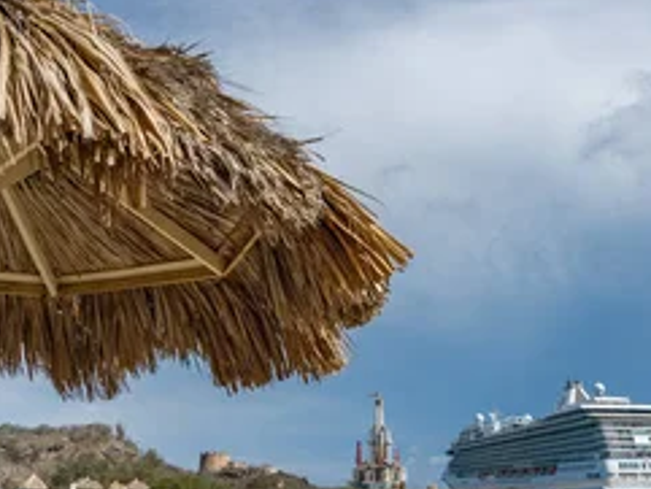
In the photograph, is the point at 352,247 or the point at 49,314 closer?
the point at 352,247

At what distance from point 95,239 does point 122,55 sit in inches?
67.9

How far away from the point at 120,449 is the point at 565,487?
39659 mm

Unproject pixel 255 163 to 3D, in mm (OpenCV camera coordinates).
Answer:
(-257, -290, 3291)

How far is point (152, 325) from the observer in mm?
5095

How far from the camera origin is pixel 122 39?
3298 mm

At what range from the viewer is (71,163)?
2.98 meters

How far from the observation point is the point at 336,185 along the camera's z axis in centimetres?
376

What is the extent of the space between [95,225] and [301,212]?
159 cm

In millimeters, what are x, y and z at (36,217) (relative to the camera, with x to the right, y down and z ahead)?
(-1471, -121, 4548)

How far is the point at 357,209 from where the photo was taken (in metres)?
3.80

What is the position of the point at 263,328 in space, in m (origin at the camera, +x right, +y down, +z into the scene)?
(-0.35, 0.48, 4.90)

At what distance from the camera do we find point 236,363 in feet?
16.7

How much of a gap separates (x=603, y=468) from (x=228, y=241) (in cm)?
6948

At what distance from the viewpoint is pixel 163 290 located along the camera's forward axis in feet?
16.4

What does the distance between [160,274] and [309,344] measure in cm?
90

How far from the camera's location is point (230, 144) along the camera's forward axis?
3279 millimetres

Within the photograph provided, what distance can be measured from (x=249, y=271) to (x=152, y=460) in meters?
74.4

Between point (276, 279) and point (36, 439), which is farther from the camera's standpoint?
point (36, 439)

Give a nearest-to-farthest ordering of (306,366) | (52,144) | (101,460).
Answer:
(52,144) < (306,366) < (101,460)

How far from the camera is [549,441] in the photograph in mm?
73956

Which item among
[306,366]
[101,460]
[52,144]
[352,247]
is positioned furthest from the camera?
[101,460]

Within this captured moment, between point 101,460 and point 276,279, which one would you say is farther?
point 101,460
